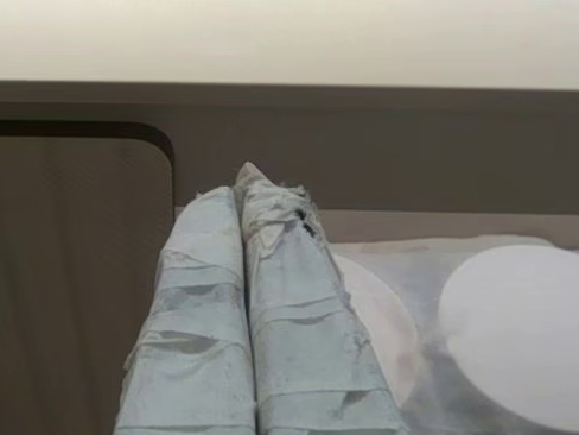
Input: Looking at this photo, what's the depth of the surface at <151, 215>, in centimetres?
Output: 47.0 centimetres.
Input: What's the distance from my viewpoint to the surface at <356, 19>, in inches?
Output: 18.4 inches.
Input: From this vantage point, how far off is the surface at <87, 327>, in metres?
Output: 0.545 metres.
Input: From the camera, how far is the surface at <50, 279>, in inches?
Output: 20.1 inches.
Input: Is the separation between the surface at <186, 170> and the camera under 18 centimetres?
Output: No.
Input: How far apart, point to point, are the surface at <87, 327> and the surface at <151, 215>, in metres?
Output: 0.128 metres.
